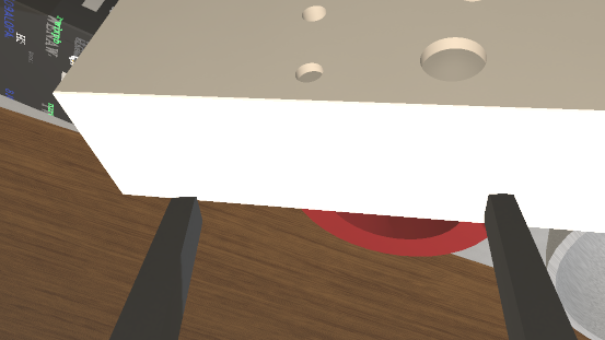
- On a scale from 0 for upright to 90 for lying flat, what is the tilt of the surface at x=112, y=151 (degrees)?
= 90
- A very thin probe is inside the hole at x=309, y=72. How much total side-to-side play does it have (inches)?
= 0.3
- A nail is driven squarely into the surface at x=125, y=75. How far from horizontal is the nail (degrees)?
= 0
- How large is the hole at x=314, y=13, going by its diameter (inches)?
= 0.3
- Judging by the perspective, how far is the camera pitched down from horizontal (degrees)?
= 35
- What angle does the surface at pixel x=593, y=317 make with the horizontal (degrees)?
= 88
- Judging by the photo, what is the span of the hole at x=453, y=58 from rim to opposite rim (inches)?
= 0.8
